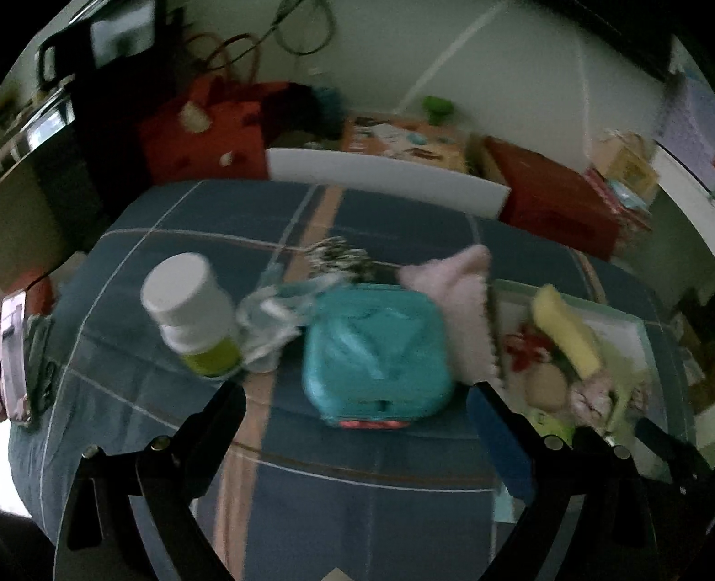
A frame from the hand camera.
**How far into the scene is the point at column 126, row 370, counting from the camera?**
Approx. 7.7 inches.

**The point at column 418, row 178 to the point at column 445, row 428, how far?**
Approx. 14.2 inches.

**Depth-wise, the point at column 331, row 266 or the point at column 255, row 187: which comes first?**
The point at column 331, row 266.

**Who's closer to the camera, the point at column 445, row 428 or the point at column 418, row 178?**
The point at column 445, row 428.

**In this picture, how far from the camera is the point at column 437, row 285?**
Approx. 9.2 inches.

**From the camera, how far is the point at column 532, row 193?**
Approx. 17.5 inches.

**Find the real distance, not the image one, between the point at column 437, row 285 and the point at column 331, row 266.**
Approx. 3.6 inches.

